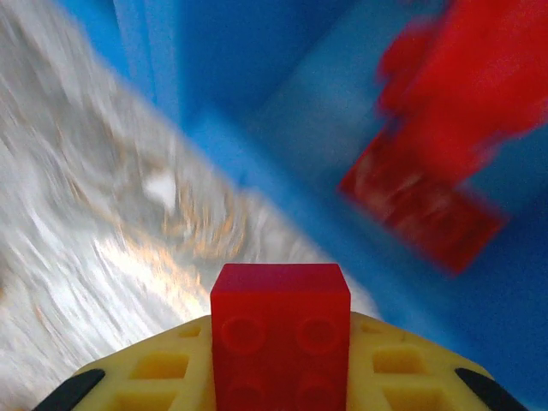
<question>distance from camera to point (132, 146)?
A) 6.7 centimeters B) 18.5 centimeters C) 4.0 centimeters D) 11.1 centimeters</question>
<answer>B</answer>
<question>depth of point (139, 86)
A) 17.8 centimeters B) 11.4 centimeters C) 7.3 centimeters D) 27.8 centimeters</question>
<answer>B</answer>
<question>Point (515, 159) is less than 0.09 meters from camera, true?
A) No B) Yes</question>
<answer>A</answer>
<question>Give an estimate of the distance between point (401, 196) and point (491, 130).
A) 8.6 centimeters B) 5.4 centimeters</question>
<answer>B</answer>
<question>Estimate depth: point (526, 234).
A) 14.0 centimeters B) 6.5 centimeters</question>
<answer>A</answer>
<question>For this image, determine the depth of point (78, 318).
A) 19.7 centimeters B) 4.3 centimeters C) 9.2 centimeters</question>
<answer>A</answer>
